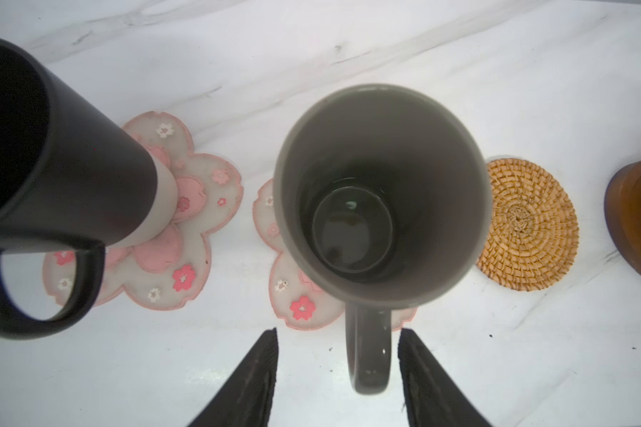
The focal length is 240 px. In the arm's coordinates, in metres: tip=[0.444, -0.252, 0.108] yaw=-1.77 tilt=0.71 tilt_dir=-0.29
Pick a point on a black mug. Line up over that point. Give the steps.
Black mug: at (82, 180)
Going straight down, the gripper lands at: (330, 308)
Gap right in the picture ≈ -0.123 m
Gap up in the picture ≈ 0.066 m
Picture right, in the arm's axes = (cos(yaw), sin(yaw)) = (cos(-1.77), sin(-1.77)) = (-0.198, -0.980)
Picture up, in the arm's axes = (-sin(yaw), cos(yaw)) = (0.980, -0.198)
Move = gap right × picture right + gap up × picture up = -0.123 × (-0.198, -0.980) + 0.066 × (0.980, -0.198) = (0.089, 0.107) m
Goal = tip + move = (0.444, -0.252) + (0.089, 0.107) = (0.533, -0.145) m
Distance to move = √(0.089² + 0.107²) = 0.139 m
Already lined up (within 0.02 m)? 0.139 ≥ 0.02, so no
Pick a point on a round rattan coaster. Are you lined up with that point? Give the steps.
Round rattan coaster: at (532, 243)
Going straight down, the gripper lands at: (330, 308)
Gap right in the picture ≈ 0.166 m
Gap up in the picture ≈ 0.047 m
Picture right, in the arm's axes = (cos(yaw), sin(yaw)) = (cos(-1.77), sin(-1.77)) = (-0.198, -0.980)
Picture up, in the arm's axes = (-sin(yaw), cos(yaw)) = (0.980, -0.198)
Move = gap right × picture right + gap up × picture up = 0.166 × (-0.198, -0.980) + 0.047 × (0.980, -0.198) = (0.013, -0.172) m
Goal = tip + move = (0.444, -0.252) + (0.013, -0.172) = (0.457, -0.424) m
Distance to move = √(0.013² + (-0.172)²) = 0.172 m
Lined up (within 0.02 m)? 0.172 ≥ 0.02, so no
